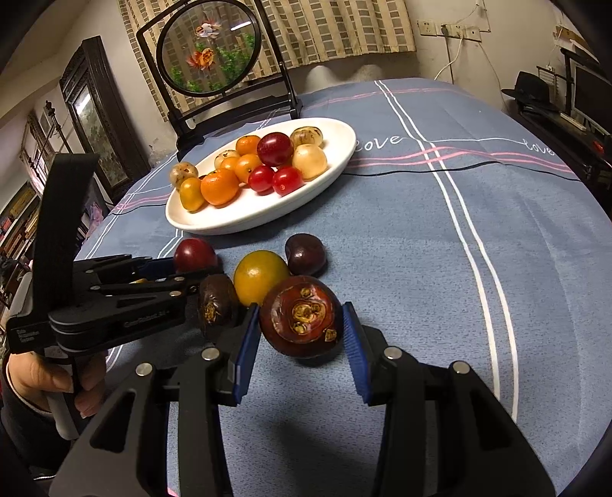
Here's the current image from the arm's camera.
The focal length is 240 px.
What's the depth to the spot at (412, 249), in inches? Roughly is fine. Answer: 6 inches
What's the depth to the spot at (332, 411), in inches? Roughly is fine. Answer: 4 inches
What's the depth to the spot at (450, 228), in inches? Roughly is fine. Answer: 6 inches
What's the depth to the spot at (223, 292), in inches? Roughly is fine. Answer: 5 inches
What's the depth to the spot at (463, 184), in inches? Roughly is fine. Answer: 7 inches
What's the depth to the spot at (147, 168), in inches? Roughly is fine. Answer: 54 inches
